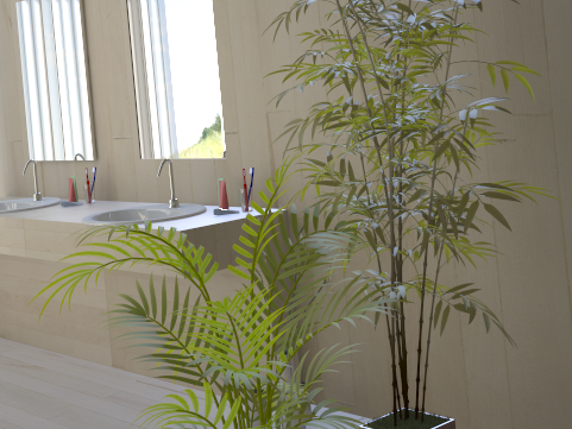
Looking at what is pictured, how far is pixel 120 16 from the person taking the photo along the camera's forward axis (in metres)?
4.94

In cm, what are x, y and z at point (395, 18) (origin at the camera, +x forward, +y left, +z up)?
(300, -32, 56)

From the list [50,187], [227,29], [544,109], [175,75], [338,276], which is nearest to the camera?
[544,109]

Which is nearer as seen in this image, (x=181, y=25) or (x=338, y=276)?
(x=338, y=276)

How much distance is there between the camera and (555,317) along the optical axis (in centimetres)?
338

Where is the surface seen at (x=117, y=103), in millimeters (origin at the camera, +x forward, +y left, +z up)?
(5067, 818, 534)

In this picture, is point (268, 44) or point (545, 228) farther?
point (268, 44)

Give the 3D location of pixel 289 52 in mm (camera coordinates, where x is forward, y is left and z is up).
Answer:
(4103, -14, 635)

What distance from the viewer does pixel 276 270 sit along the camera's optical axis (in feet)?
9.30

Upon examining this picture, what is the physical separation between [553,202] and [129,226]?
1.51 m

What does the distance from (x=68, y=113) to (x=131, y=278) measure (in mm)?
1005

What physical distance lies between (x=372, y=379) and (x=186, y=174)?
130 centimetres

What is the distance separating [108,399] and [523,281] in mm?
2012

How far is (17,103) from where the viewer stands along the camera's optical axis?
582 centimetres

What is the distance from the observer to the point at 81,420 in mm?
4392

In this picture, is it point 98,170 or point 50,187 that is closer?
point 98,170

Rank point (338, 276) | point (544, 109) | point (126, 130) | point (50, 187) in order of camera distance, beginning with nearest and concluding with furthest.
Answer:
point (544, 109), point (338, 276), point (126, 130), point (50, 187)

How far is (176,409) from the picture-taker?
8.24 ft

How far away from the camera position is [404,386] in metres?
3.17

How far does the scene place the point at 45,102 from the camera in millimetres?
5532

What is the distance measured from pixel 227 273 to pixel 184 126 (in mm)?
733

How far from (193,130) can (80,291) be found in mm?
1162

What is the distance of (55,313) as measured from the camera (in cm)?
552
